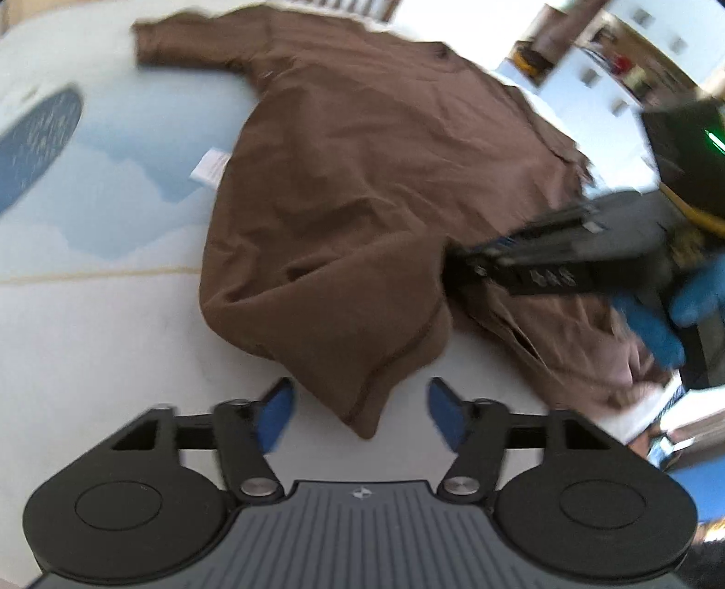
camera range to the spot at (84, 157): 169 mm
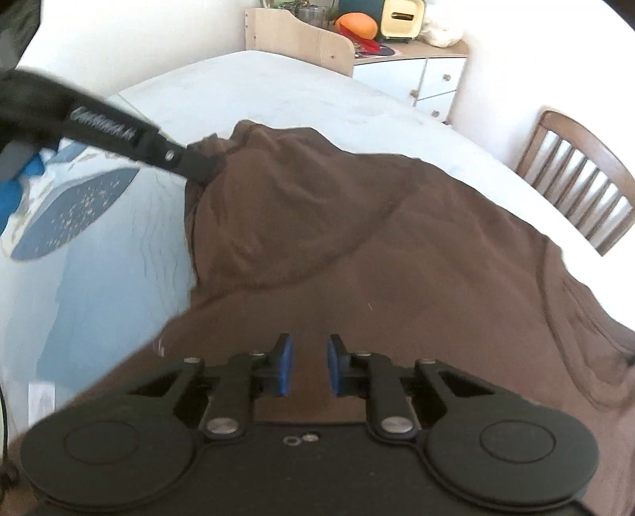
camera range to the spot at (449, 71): 633 mm
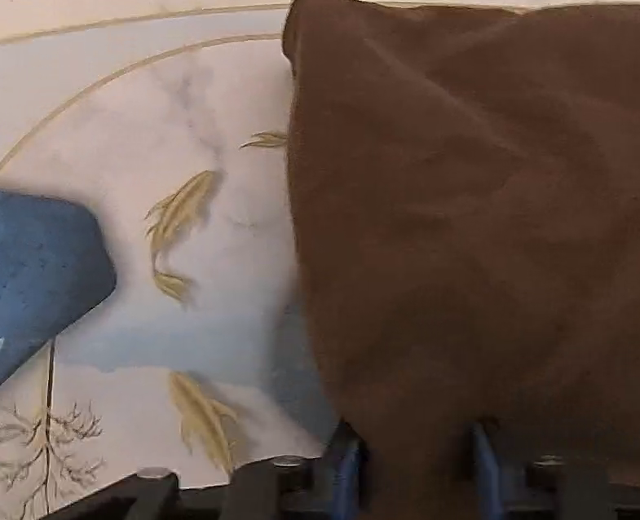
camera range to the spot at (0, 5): 253 mm
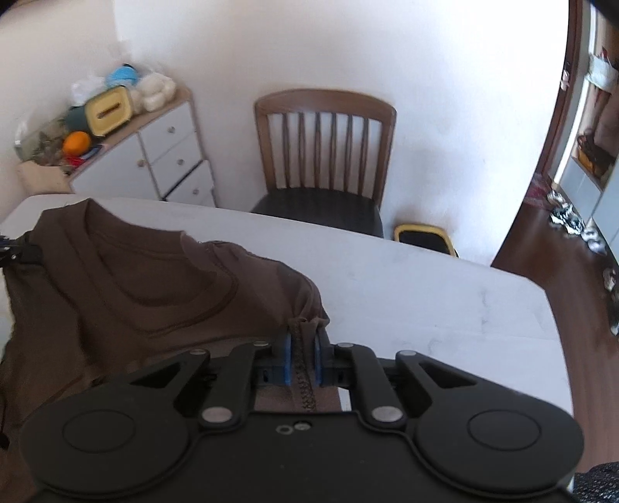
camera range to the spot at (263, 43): 692 mm
